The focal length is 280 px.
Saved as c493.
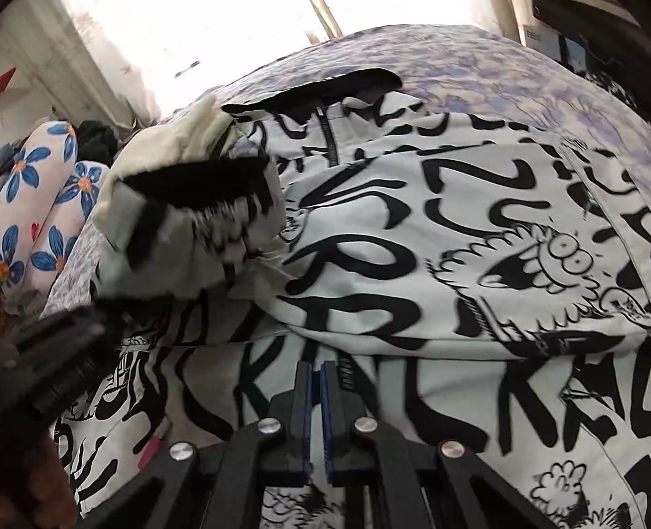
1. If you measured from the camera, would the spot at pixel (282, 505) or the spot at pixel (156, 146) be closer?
spot at pixel (282, 505)
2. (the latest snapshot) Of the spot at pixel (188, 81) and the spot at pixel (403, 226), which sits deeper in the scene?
spot at pixel (188, 81)
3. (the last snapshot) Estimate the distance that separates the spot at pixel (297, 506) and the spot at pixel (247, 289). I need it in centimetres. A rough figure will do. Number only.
16
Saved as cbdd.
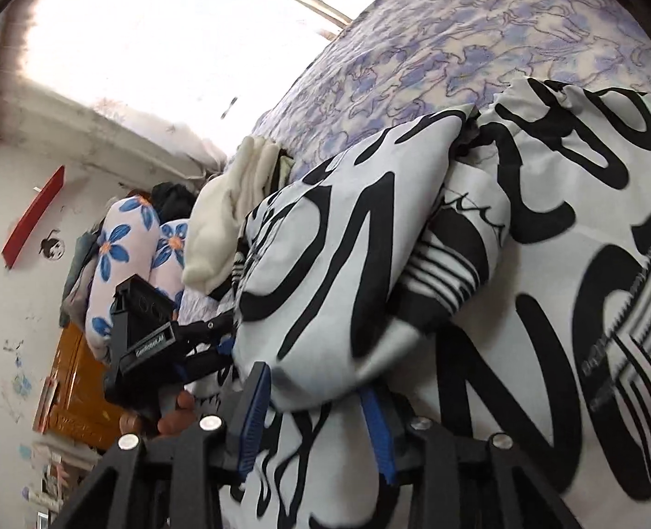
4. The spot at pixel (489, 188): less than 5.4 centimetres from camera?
No
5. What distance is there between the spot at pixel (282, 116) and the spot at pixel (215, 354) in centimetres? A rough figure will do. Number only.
79
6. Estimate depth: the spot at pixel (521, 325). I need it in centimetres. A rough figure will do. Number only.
10
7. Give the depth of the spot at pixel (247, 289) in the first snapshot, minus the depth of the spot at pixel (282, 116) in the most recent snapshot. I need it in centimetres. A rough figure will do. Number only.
-58
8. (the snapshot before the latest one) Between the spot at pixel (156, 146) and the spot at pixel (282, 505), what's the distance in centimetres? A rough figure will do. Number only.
58
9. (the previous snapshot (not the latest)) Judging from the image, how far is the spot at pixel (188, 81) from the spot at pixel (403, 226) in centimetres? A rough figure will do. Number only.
147
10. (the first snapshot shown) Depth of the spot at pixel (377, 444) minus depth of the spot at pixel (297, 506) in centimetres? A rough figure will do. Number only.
-6
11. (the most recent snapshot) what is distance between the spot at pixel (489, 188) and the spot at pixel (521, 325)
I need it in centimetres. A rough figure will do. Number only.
6
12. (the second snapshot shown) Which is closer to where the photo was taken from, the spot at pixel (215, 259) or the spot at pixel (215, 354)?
spot at pixel (215, 354)
